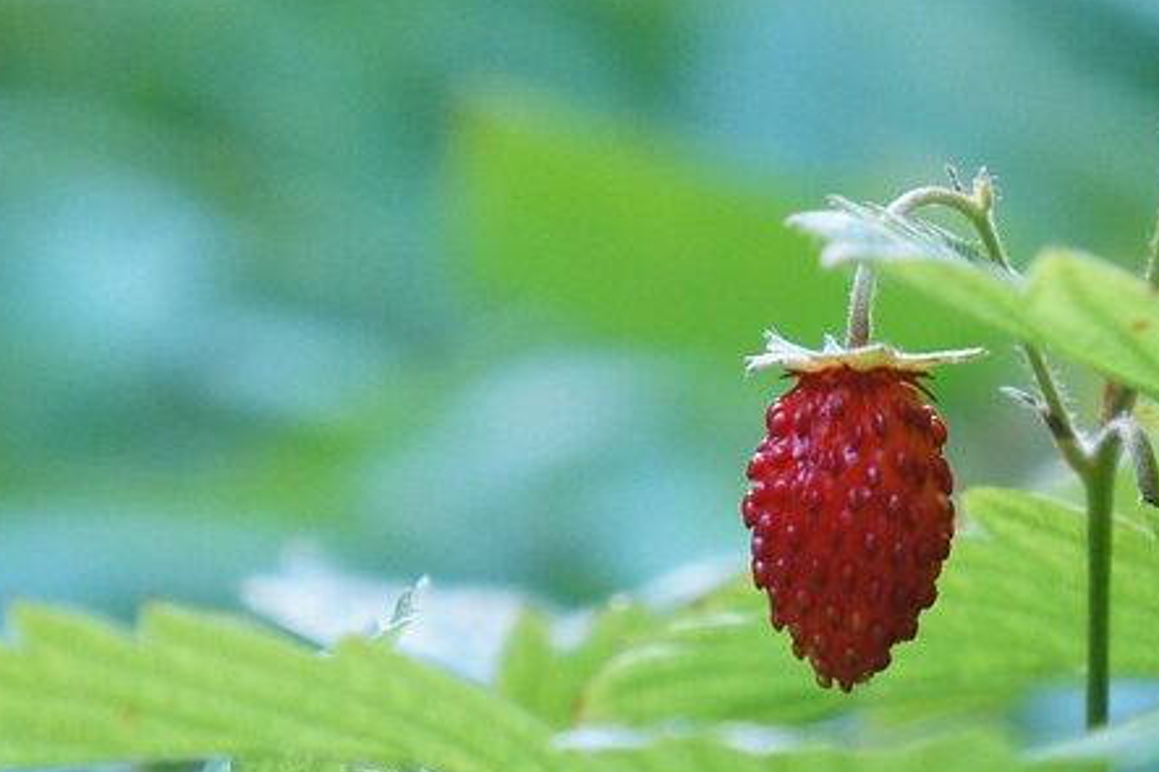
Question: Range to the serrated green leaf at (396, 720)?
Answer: The camera is 0.158 m from the serrated green leaf at (396, 720).

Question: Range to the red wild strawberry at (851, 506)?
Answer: The camera is 0.177 m from the red wild strawberry at (851, 506).

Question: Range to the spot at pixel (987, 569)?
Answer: The camera is 0.186 m from the spot at pixel (987, 569).

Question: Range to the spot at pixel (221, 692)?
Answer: The camera is 0.154 m from the spot at pixel (221, 692).

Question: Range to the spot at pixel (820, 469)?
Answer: The camera is 0.179 m from the spot at pixel (820, 469).

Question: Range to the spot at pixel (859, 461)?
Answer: The camera is 0.178 m from the spot at pixel (859, 461).

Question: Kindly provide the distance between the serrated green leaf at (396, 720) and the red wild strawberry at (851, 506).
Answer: It comes to 0.029 m.

